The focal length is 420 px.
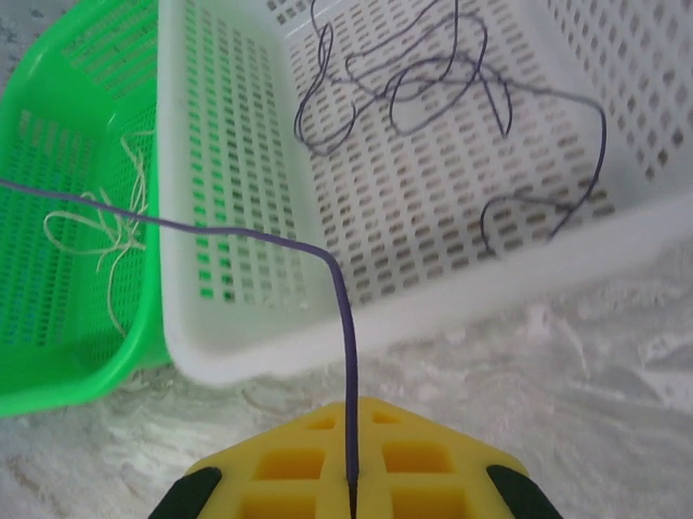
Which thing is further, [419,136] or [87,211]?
[87,211]

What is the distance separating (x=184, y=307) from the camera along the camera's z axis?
0.209 metres

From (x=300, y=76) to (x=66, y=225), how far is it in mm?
292

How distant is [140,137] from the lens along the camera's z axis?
1.501 ft

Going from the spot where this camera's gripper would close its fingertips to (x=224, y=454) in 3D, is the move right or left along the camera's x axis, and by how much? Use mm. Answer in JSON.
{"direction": "left", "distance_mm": 21}

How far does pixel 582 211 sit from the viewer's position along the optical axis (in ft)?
0.737

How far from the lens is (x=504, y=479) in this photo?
5.9 centimetres

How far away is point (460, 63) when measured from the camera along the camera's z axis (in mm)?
285

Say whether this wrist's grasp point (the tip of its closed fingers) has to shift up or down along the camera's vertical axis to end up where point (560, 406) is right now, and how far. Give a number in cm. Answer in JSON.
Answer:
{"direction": "down", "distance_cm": 3.8}

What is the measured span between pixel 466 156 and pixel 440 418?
0.159m

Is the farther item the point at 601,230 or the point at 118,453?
the point at 118,453

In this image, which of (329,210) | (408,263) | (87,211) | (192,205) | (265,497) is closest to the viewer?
(265,497)

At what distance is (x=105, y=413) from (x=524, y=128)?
0.405 metres

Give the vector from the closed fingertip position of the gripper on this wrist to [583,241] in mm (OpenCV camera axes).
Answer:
(72, -41, 37)

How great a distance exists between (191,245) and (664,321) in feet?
0.789

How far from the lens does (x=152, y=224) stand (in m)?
0.248

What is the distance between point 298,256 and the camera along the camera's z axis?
29.1 centimetres

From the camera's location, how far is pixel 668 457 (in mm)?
186

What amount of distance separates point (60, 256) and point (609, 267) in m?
0.477

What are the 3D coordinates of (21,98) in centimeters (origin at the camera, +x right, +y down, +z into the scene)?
(-34.2, -16.9, 43.9)

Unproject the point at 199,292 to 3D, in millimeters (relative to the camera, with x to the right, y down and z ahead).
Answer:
(-77, 17, 220)

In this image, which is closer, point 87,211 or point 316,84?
point 316,84

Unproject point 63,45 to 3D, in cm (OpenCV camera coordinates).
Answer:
(-29.2, -22.0, 43.0)

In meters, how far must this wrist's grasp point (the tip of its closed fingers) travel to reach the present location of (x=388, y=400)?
0.169

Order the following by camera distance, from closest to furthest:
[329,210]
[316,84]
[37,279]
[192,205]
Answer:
[192,205] → [329,210] → [316,84] → [37,279]

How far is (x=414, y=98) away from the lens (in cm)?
29.6

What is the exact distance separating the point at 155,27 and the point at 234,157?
231mm
